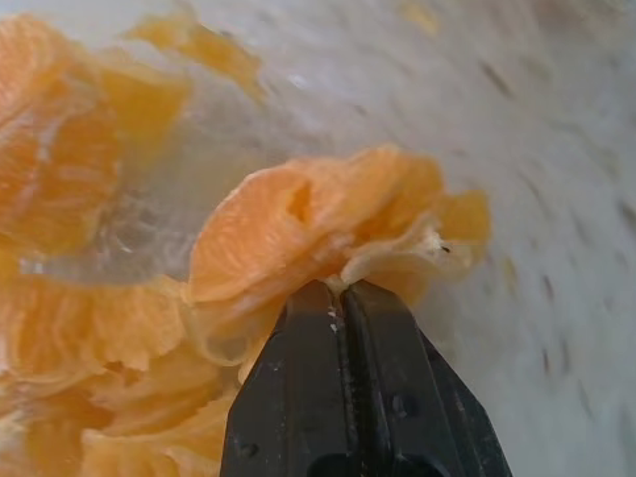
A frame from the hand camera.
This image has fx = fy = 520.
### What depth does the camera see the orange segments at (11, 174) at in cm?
About 10.7 centimetres

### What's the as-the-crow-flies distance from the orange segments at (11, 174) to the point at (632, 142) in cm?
About 13.6 centimetres

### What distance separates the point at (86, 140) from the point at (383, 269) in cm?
About 7.0 centimetres

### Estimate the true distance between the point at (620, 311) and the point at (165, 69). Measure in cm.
About 11.7 centimetres

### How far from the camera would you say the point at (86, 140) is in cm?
About 11.1 centimetres

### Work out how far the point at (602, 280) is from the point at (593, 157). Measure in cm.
About 2.8 centimetres

